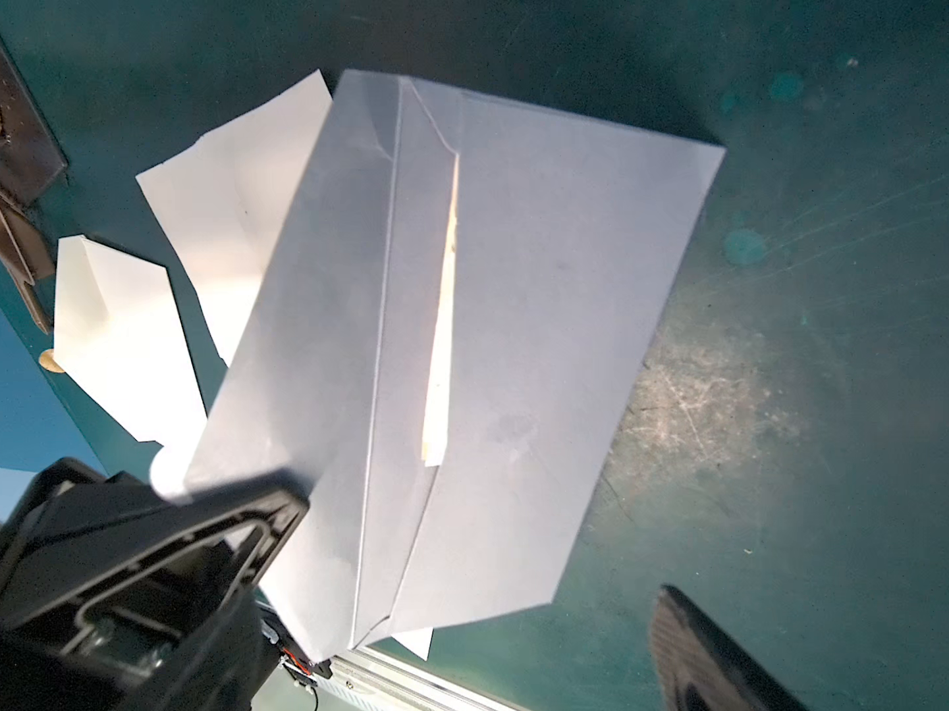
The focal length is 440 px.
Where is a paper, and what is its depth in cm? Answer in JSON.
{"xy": [122, 352], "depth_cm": 43.4}
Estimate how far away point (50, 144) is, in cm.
34.1
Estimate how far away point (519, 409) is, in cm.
16.1
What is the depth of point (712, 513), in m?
0.206
